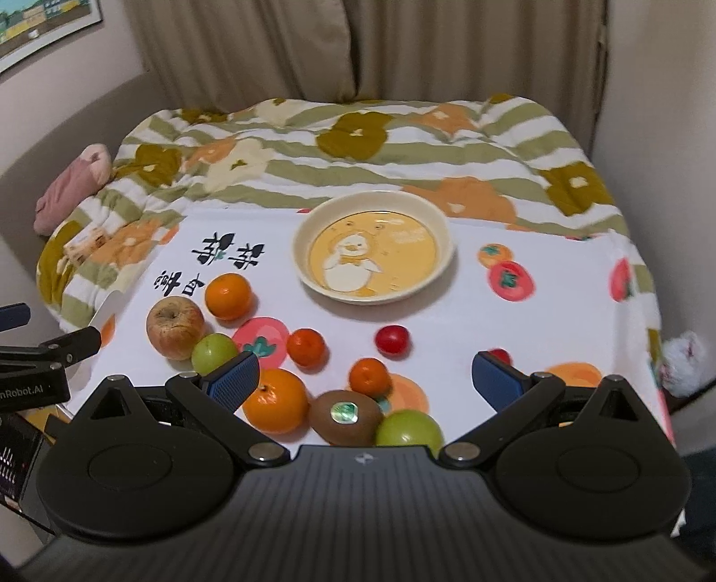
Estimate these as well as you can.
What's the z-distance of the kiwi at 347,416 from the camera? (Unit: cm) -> 25.2 centimetres
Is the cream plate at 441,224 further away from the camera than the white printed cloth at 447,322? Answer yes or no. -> yes
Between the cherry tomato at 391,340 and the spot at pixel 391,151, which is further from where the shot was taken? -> the spot at pixel 391,151
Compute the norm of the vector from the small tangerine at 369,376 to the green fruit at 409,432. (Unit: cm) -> 6.8 centimetres
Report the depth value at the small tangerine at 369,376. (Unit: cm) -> 28.4 centimetres
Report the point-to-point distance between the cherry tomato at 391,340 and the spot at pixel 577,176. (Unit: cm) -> 78.7 centimetres
